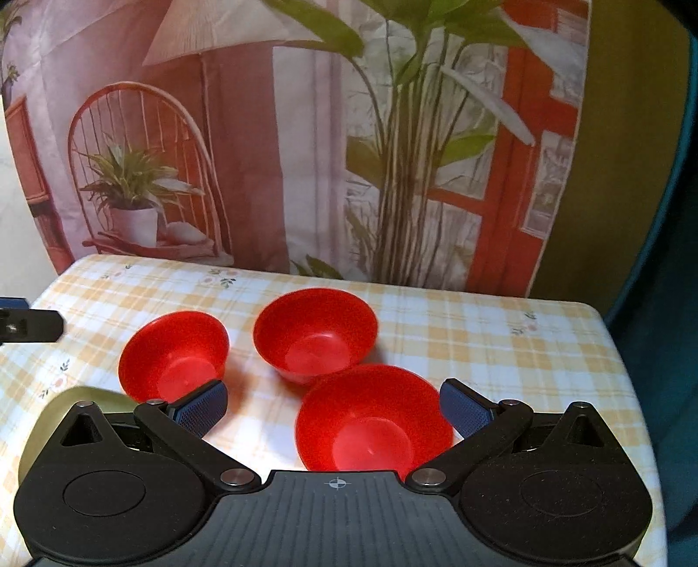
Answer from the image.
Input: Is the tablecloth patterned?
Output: Yes, it's checked.
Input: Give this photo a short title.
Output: Red Bowls Before the Gripper
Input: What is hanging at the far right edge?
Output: A dark teal curtain.
Input: Estimate the true distance between the printed backdrop at (x=262, y=175) and the checked tablecloth at (x=502, y=345). Use centimeters. Return JSON.
Output: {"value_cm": 39.4}
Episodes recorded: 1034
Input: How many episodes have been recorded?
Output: 1034 episodes have been recorded.
Input: how far away is the spot at (x=360, y=537) from the spot at (x=258, y=142)
Use centimeters. Return JSON.
Output: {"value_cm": 46.3}
